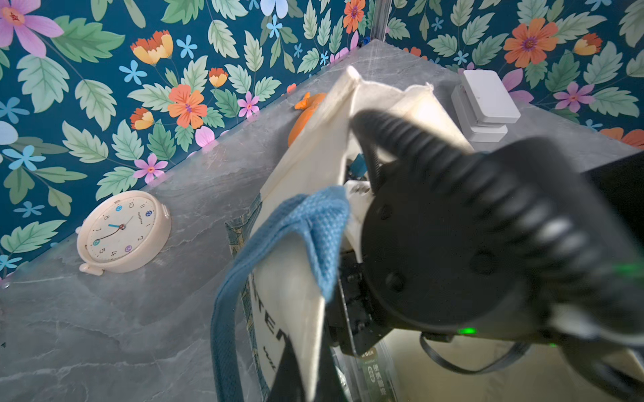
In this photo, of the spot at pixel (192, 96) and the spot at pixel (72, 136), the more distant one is the spot at pixel (192, 96).
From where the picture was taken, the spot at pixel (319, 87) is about 23in away.
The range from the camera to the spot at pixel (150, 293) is 13in.
